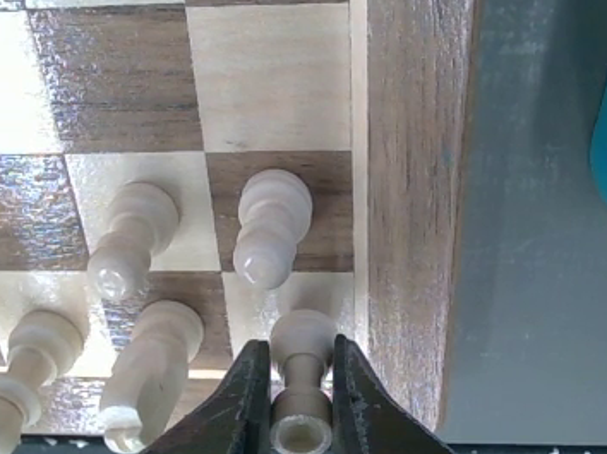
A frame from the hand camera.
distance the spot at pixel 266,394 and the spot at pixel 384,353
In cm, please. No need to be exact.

approximately 6 centimetres

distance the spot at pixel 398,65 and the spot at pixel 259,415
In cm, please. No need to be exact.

approximately 7 centimetres

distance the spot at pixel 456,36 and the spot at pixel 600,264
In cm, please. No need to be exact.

approximately 8 centimetres

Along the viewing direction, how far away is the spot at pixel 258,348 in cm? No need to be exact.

approximately 14 centimetres

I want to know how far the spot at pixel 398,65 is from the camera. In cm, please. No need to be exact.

approximately 13 centimetres

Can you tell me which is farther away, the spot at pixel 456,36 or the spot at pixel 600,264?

the spot at pixel 600,264

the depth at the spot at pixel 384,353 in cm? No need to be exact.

approximately 16 centimetres

